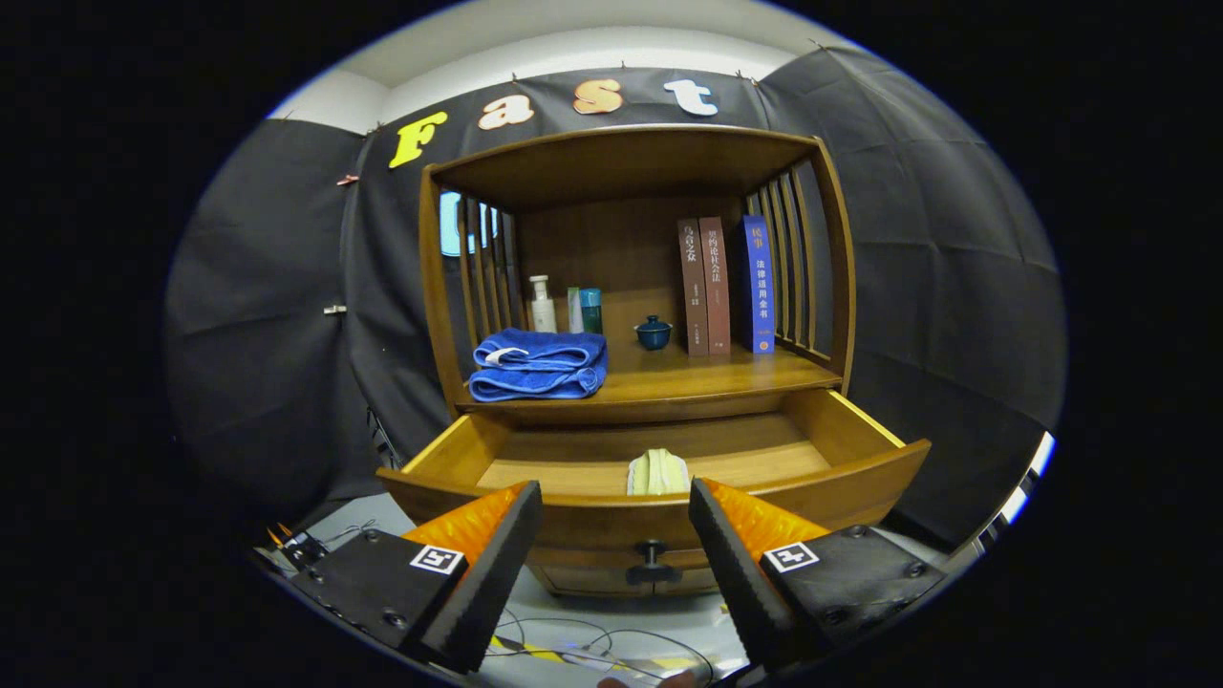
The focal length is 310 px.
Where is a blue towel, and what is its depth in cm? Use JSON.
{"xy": [562, 352], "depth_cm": 40.9}
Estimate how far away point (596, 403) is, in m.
0.372
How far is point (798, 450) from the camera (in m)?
0.365
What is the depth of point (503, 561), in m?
0.076
